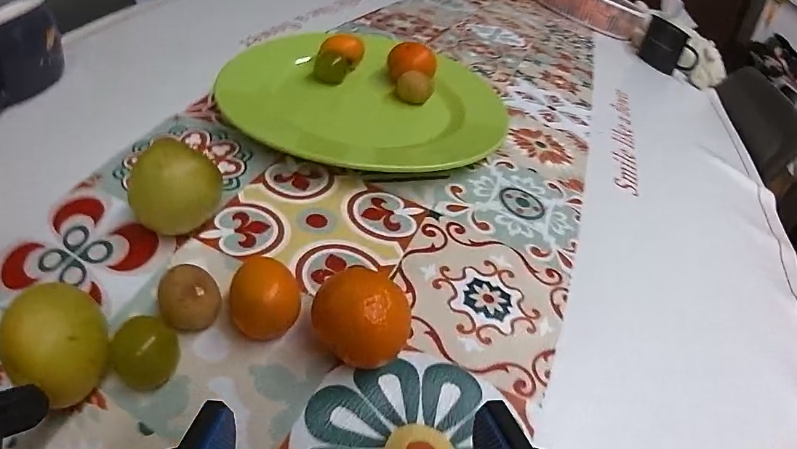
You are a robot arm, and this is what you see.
In a horizontally flipped copy of this photo, which side would the large orange at (363,317) be on compared with the worktop at (675,310), left or right?
right

Would you be wrong to say the worktop at (675,310) is in neither the centre nor the right of the picture?
yes

